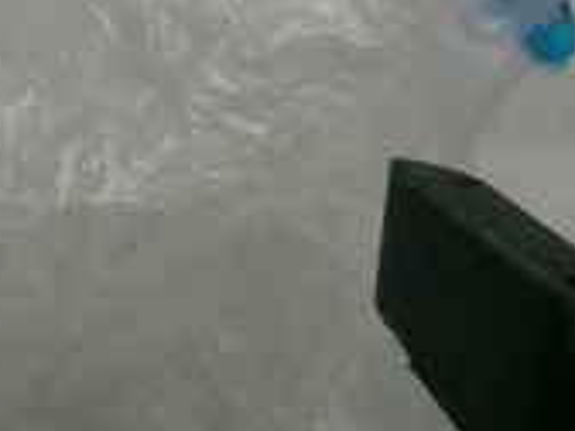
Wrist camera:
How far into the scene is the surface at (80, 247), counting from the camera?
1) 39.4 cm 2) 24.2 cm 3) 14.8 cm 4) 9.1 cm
3
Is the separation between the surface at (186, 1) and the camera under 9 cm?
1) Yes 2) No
2
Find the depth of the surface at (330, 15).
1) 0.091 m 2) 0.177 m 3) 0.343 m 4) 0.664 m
2
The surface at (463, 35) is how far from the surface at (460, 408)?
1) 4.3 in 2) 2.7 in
1
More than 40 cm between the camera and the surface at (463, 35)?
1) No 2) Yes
1
